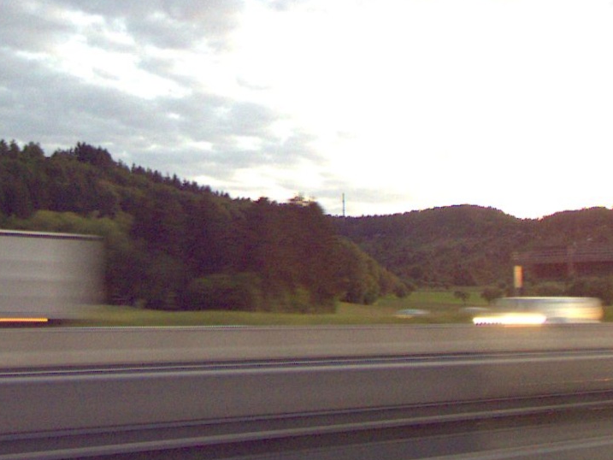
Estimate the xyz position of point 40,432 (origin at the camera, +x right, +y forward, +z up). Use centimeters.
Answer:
(-94, 287, -69)

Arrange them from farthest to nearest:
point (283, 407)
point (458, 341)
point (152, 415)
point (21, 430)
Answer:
point (458, 341)
point (283, 407)
point (152, 415)
point (21, 430)

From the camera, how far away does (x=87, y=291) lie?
29.0 m

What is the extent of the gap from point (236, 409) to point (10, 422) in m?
1.00

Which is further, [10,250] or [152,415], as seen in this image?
[10,250]

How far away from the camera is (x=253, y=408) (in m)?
3.49

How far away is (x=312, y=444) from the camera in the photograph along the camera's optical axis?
7.18 m

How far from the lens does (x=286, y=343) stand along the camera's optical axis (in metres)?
23.9

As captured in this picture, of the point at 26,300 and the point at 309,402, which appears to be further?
the point at 26,300

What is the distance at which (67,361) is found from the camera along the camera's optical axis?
1911 centimetres

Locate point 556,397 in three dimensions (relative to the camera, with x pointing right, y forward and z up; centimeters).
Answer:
(141, 528, -95)

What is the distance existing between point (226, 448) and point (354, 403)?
2573mm

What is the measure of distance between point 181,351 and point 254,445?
15.0 m

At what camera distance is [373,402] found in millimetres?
3955

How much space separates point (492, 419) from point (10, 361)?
12.6 meters

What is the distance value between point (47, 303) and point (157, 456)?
23064mm

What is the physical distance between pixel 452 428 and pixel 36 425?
603cm

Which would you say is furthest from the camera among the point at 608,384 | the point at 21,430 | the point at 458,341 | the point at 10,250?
the point at 458,341

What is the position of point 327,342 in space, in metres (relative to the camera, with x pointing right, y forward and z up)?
(0.55, 25.01, -3.15)

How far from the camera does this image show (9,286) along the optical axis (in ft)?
88.3

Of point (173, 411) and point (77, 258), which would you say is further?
point (77, 258)

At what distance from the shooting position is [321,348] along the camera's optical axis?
81.2 feet

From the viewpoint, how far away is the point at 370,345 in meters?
26.1
